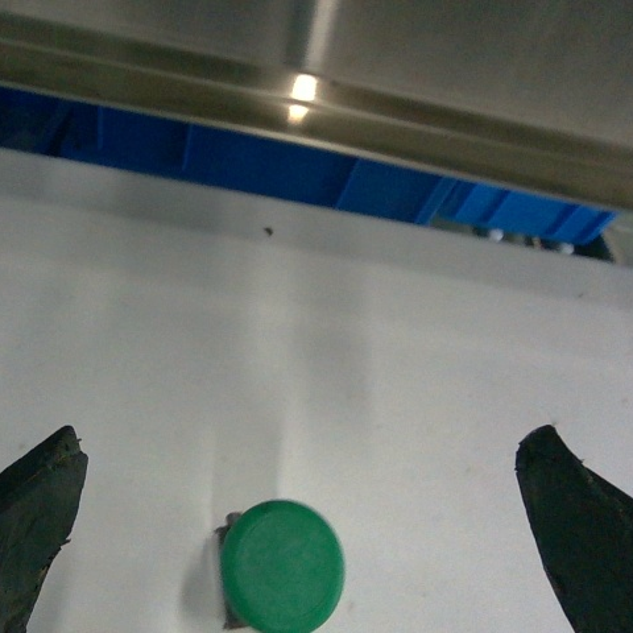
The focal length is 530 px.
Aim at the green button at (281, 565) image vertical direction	down
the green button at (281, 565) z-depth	6 in
